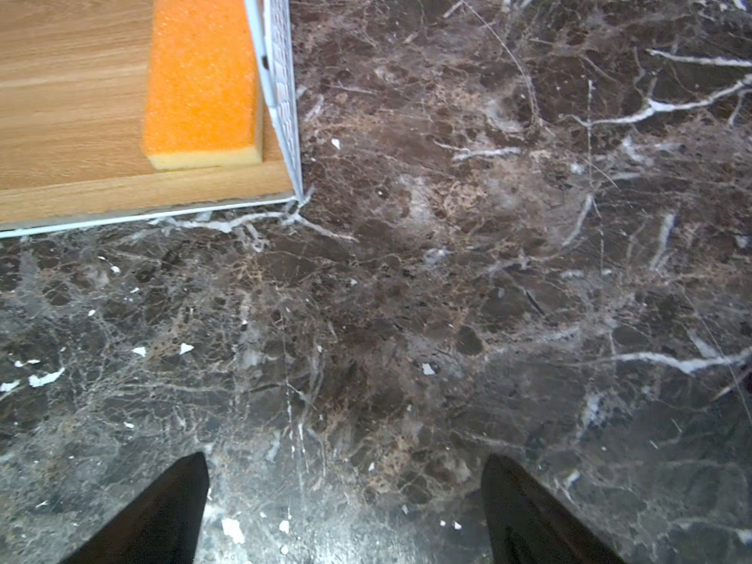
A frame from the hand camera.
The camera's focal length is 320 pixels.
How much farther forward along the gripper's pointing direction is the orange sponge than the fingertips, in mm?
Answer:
about 162mm
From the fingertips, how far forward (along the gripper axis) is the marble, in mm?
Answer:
about 120mm
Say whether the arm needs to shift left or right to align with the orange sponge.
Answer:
left
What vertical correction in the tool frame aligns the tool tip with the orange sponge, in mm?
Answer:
95mm up
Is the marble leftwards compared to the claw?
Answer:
no
